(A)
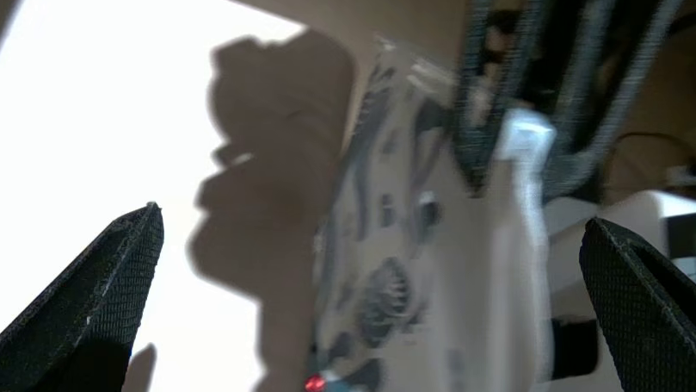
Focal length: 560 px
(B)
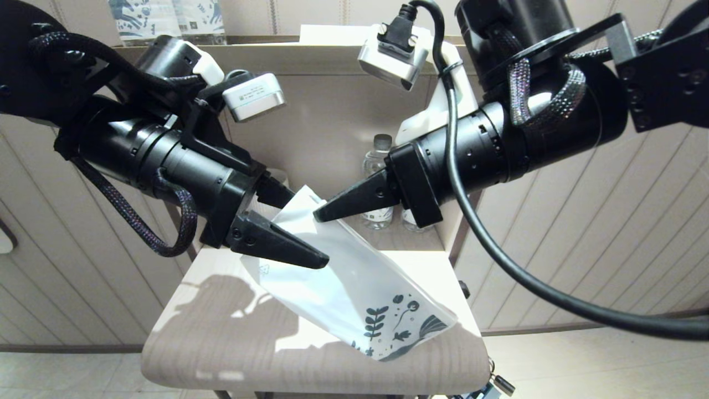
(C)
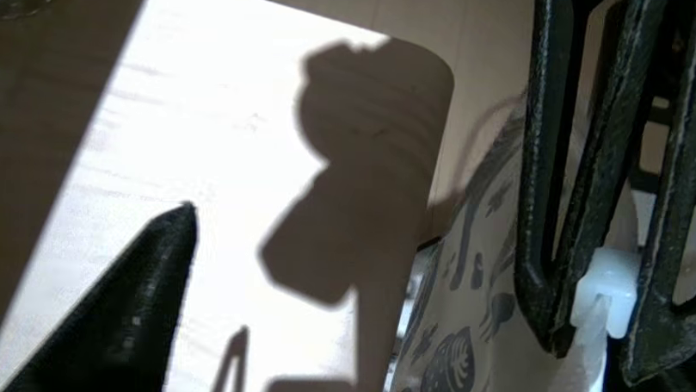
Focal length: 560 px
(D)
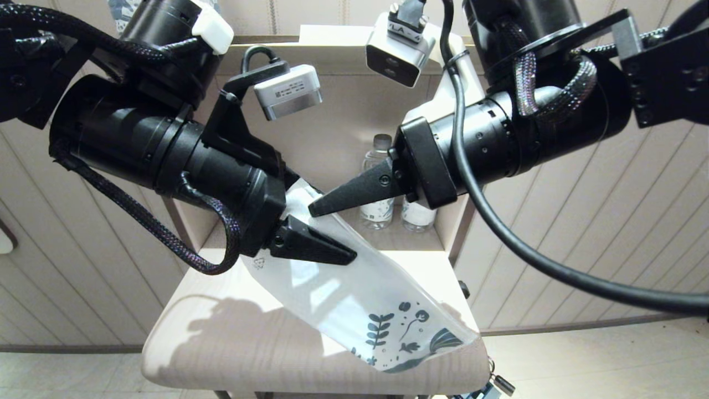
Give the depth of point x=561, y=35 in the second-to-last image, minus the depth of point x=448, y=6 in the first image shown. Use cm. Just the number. -143.1
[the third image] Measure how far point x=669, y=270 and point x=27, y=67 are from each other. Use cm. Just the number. 35.8
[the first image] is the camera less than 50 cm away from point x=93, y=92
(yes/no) Yes
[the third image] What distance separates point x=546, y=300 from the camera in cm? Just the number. 7.9
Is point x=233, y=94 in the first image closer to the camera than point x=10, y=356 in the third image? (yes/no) No
